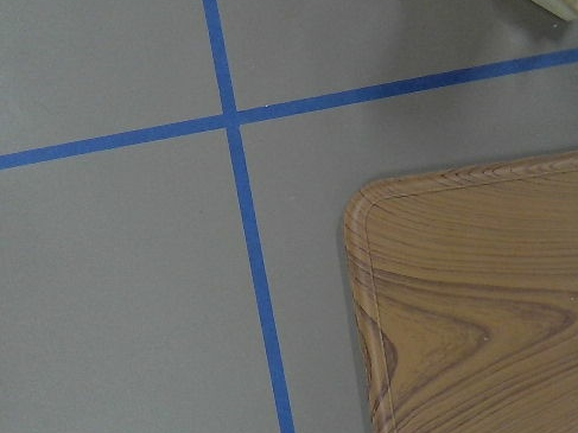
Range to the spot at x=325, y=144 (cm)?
around 39.8 cm

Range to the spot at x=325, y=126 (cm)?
around 39.9 cm

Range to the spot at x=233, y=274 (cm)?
around 39.6 cm

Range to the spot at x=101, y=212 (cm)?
around 40.0 cm

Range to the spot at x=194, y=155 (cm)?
around 40.0 cm

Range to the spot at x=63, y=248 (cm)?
around 39.9 cm

